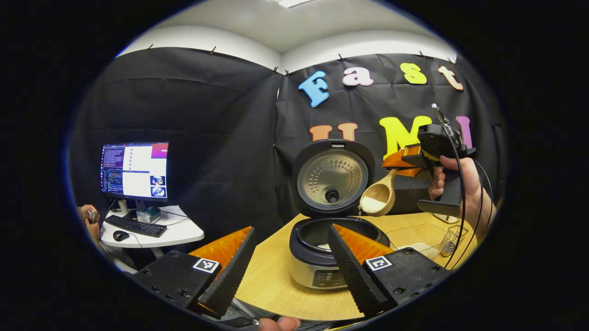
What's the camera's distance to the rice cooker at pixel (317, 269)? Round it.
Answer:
19 cm.
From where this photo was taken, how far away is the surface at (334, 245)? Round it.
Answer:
12 cm.
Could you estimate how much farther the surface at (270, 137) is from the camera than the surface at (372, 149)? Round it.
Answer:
31 cm.
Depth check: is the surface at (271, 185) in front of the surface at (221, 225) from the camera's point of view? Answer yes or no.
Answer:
No.
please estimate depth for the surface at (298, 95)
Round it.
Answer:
100 cm.
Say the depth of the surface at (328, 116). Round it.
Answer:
89 cm.
